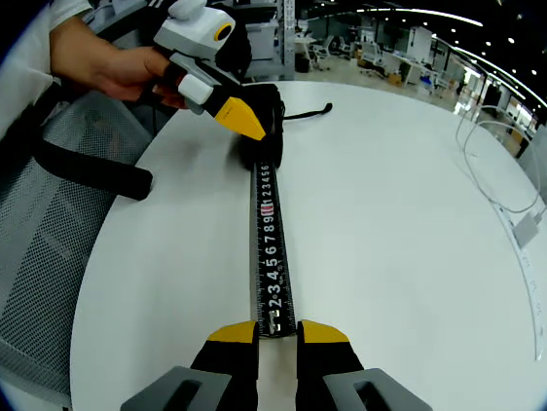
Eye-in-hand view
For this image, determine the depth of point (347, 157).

10 inches

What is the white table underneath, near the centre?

The white table is under a black measuring tape with white numbers.

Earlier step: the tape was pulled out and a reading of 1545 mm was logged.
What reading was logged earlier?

The reading logged earlier was 1545 mm.

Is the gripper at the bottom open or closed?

Slightly open, around the tape's end

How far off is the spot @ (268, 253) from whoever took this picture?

6 inches

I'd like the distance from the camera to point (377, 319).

5 inches

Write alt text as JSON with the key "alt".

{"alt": "A black measuring tape stretched across a white table between two yellow-tipped grippers, with an office in the background."}

